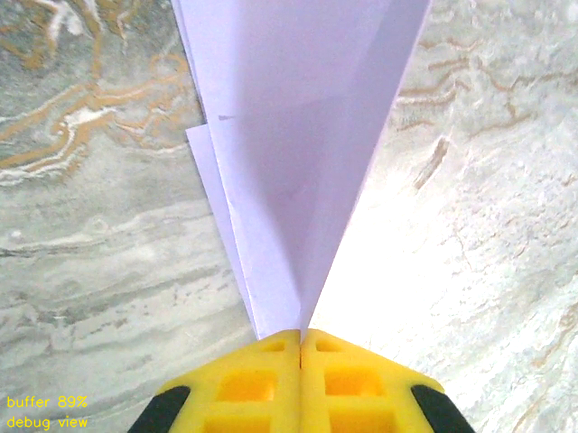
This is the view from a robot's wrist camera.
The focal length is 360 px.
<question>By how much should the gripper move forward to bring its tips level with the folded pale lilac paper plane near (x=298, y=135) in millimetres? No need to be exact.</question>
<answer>That'd be 45 mm.</answer>
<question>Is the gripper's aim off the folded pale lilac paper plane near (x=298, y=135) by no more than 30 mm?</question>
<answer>No.</answer>
